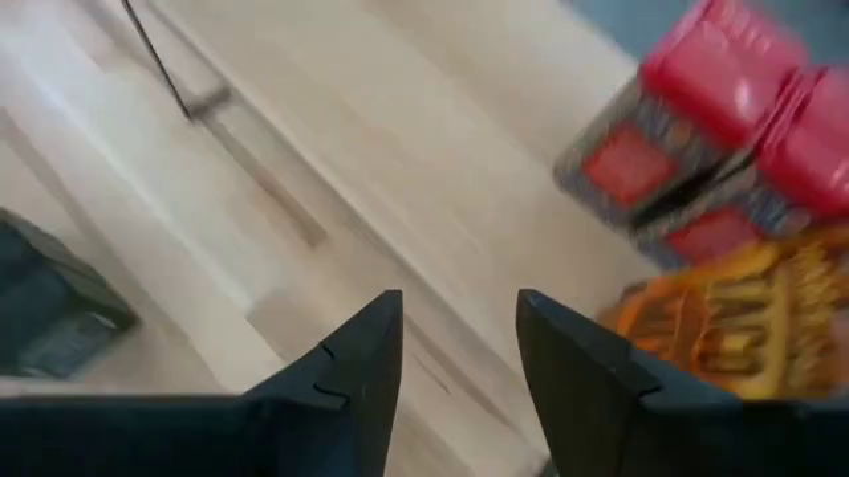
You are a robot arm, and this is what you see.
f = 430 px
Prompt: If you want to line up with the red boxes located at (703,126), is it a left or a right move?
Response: right

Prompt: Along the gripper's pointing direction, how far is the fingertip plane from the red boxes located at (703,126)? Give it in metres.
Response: around 0.058 metres

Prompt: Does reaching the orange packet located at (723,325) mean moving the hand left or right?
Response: right

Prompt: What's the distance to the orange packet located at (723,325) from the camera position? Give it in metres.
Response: around 0.123 metres

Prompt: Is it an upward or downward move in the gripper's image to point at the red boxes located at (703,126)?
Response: up

